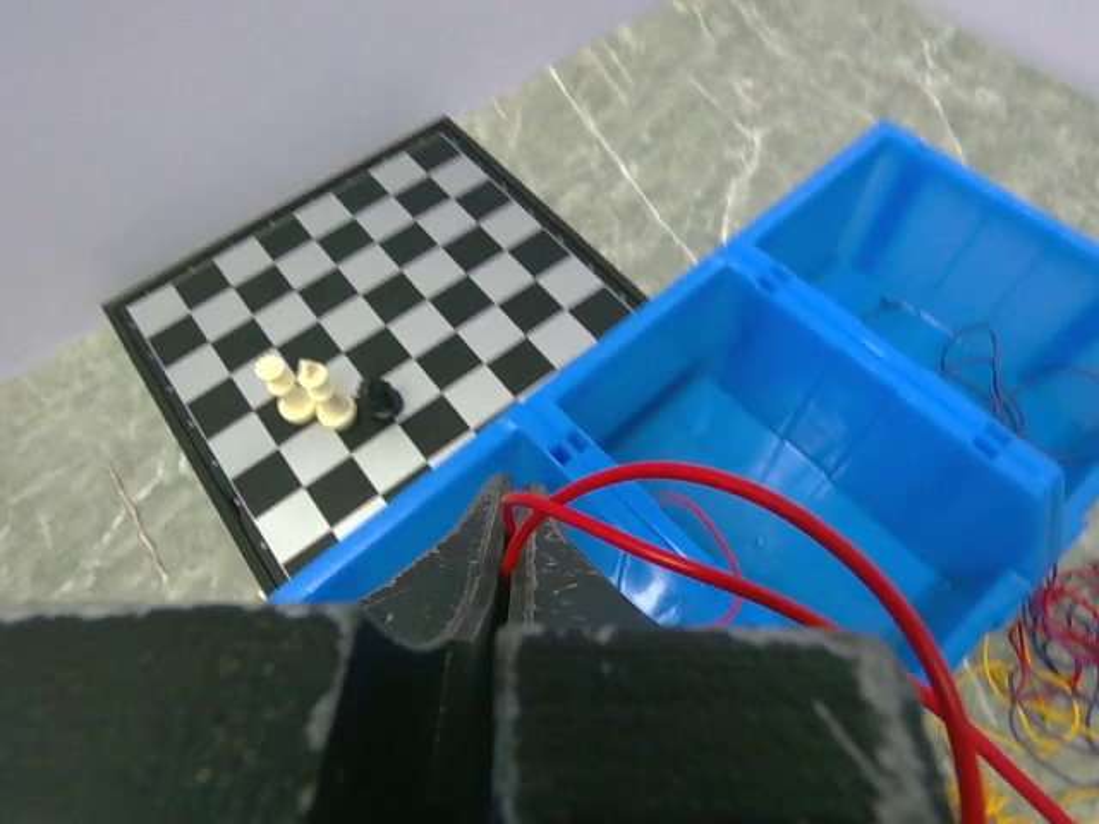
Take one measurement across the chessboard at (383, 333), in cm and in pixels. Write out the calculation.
Actual size ≈ 31.5 cm
Endpoints: (184, 449), (567, 227)
Apparent size = √((567 − 184)² + (449 − 227)²) = 443 px
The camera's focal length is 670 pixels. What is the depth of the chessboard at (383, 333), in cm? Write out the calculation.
Distance from the camera = focal length × actual size ÷ apparent size = 670 × 31.5 ÷ 443 = 47.6 cm
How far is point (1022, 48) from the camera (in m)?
0.630
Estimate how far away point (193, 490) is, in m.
0.452
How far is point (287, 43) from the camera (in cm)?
47.1
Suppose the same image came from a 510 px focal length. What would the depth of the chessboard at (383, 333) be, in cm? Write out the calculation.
Distance from the camera = focal length × actual size ÷ apparent size = 510 × 31.5 ÷ 443 = 36.3 cm
